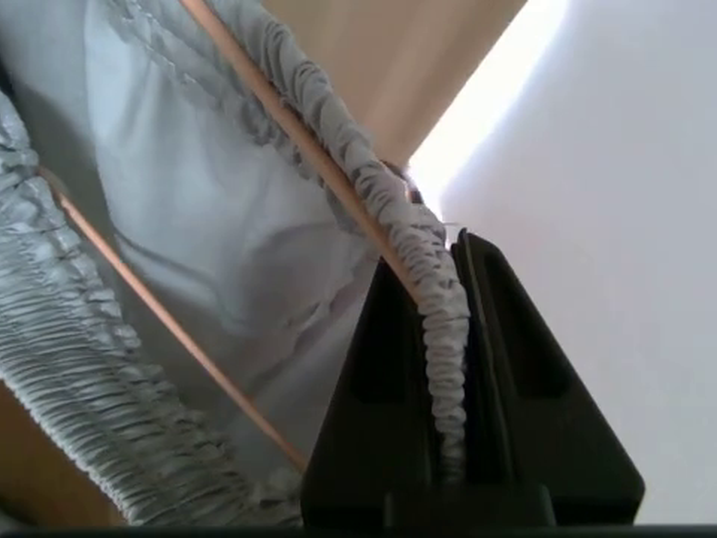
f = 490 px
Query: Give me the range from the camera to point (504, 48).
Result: 1.004 m
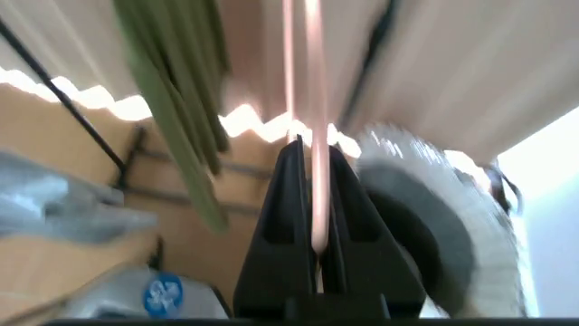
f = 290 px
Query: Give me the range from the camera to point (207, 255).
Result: 0.999 m
